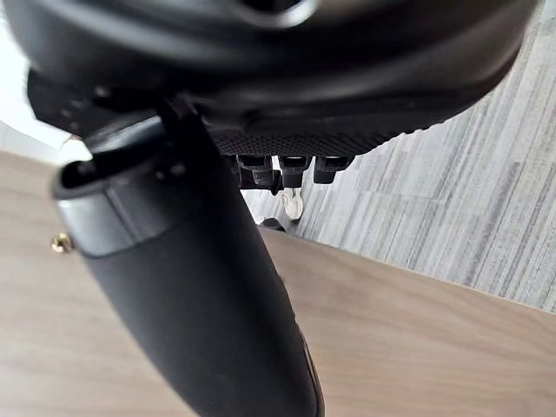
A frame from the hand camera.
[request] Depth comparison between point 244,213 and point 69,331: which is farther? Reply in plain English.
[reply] Given point 244,213 and point 69,331, the farther one from the lens is point 69,331.
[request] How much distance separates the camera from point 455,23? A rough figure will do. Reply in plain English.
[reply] In camera coordinates, point 455,23 has a depth of 4 centimetres.
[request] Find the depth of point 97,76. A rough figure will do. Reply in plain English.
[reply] The z-distance from the camera to point 97,76 is 5 centimetres.
